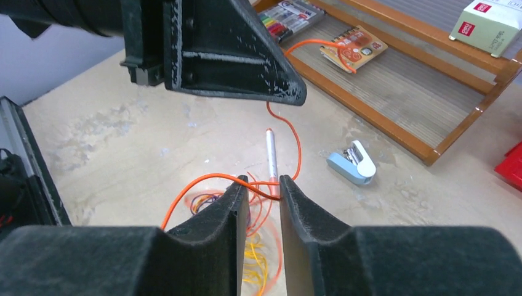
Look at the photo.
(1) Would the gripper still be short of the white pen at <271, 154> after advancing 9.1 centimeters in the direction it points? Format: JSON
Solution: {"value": true}
